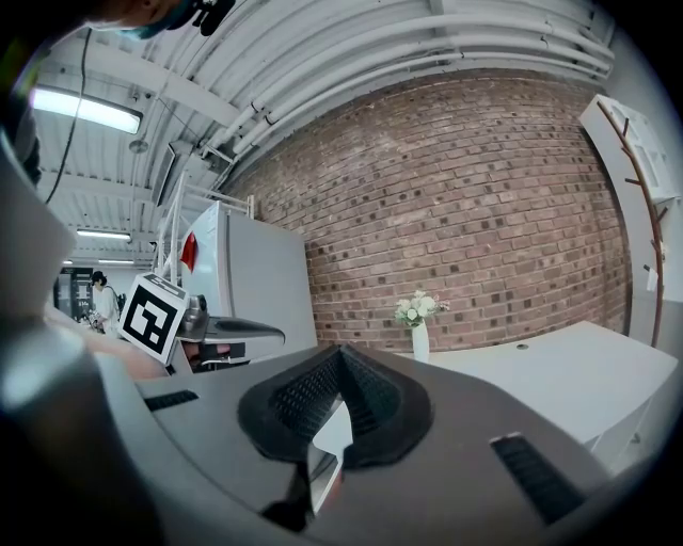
Query: How far off is the spot at pixel (303, 250) from whoever took this picture?
Result: 94.9 cm
Query: Distance from the spot at pixel (303, 250) to the spot at pixel (282, 129)?
Result: 123.1 cm
Query: How far from the camera would you say the spot at pixel (351, 354) is?
Result: 9.2 cm
Query: I'm wondering how far the spot at pixel (268, 267) is from the spot at pixel (265, 155).
Result: 135.6 cm
Query: Tell me the distance between the camera and the spot at pixel (265, 155).
Result: 131.0 cm
